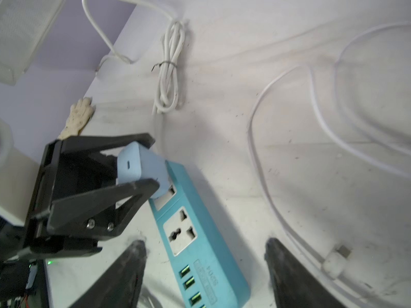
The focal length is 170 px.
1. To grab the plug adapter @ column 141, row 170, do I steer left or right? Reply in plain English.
For alignment with the plug adapter @ column 141, row 170, the direction of travel is left.
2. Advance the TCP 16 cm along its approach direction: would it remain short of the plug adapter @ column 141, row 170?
No.
